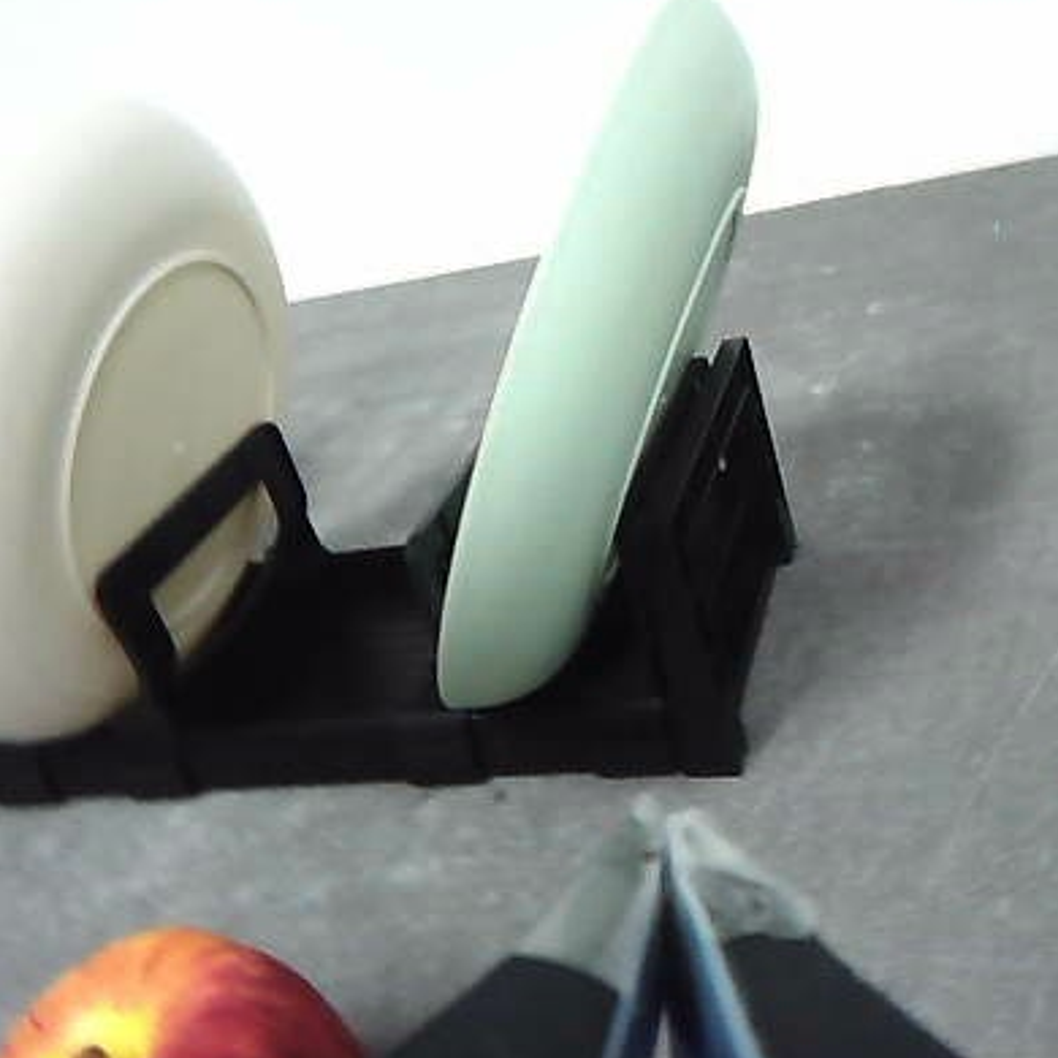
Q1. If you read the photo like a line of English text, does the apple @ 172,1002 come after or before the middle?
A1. Before.

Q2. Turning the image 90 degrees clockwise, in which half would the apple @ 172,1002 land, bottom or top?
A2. Top.

